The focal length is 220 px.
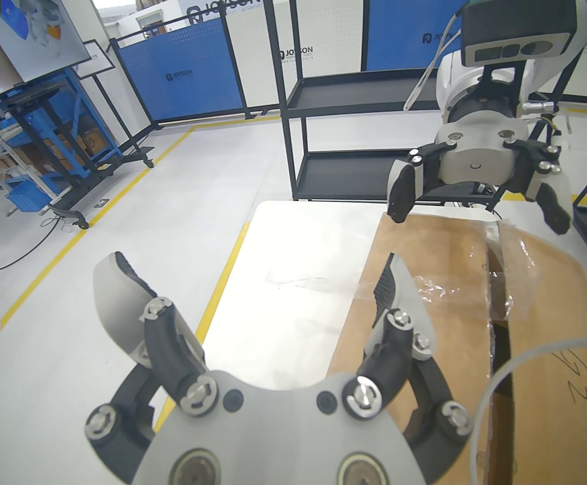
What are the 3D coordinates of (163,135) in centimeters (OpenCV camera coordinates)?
(-166.4, -157.6, 304.8)

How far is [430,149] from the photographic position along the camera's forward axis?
19.7 centimetres

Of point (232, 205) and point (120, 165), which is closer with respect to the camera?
point (232, 205)

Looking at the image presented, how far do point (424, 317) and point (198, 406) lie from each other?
0.276 ft

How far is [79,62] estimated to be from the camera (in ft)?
5.873

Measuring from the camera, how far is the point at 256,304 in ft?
1.386

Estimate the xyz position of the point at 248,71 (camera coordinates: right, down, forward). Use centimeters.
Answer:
(-37.4, -204.5, 248.3)

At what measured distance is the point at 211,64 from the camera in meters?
2.498

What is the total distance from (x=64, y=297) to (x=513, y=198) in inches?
115.33

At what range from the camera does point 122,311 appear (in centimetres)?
6.9

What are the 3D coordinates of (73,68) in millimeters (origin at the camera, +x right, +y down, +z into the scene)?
(-2060, -1770, 1939)

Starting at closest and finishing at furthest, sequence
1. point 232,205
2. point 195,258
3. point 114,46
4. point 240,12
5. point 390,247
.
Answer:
1. point 390,247
2. point 195,258
3. point 232,205
4. point 240,12
5. point 114,46

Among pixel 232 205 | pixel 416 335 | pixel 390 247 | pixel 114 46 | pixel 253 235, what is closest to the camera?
pixel 416 335

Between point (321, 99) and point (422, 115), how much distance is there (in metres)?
2.156

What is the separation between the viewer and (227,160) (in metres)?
2.196

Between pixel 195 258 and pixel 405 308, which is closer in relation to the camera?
pixel 405 308

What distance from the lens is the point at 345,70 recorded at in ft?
7.513

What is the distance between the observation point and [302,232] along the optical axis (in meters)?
0.535

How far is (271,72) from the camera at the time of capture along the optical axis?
8.031 feet

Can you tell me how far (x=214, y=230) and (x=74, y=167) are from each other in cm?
199.8

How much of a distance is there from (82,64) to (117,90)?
71.4 centimetres

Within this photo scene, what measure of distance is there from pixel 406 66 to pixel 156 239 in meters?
2.903
